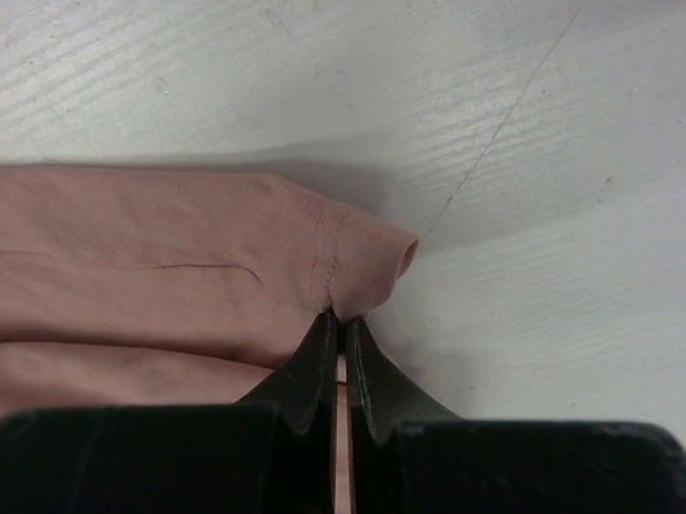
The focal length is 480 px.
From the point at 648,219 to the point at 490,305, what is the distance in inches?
2.27

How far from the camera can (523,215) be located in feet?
0.502

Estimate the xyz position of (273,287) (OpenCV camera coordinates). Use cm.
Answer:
(-2.2, 1.0, 15.3)

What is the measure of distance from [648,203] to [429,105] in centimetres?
7.8

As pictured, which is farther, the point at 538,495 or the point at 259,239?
the point at 259,239

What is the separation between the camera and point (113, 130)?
0.469 feet

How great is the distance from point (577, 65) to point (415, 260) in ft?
0.244

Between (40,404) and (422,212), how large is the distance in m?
0.152

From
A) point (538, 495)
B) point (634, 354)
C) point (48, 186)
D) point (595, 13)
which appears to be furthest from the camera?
point (634, 354)

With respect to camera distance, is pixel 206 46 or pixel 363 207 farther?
pixel 363 207

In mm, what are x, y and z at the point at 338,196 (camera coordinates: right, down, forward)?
(-1, -19, 152)

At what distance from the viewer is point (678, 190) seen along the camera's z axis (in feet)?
0.482

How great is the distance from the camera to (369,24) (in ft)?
0.414

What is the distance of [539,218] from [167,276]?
0.405ft

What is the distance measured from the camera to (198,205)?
0.147m

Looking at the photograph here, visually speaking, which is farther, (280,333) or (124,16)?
(280,333)

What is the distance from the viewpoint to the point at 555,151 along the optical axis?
0.142m

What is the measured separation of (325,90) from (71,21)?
7.0cm

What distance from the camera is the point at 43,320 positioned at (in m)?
0.166

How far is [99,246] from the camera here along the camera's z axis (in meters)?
0.154

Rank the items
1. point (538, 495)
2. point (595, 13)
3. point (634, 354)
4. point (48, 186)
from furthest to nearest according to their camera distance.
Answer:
point (634, 354) > point (48, 186) > point (595, 13) > point (538, 495)

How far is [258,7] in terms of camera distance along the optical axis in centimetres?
12.5

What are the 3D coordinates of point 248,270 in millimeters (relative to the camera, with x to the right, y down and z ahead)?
(-30, 4, 153)
